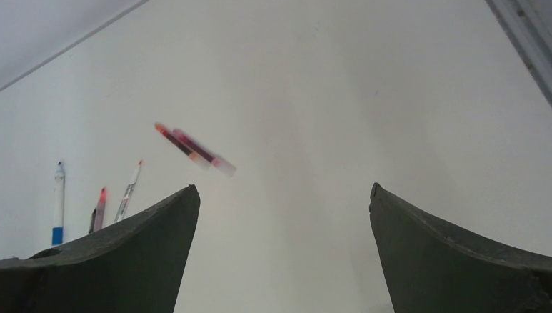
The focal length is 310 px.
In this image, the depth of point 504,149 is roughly 34.6 cm.
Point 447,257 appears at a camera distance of 7.7 cm.
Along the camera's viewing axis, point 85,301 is 6.7 cm out.
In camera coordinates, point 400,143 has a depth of 39.2 cm.
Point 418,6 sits 42.3 cm from the camera.
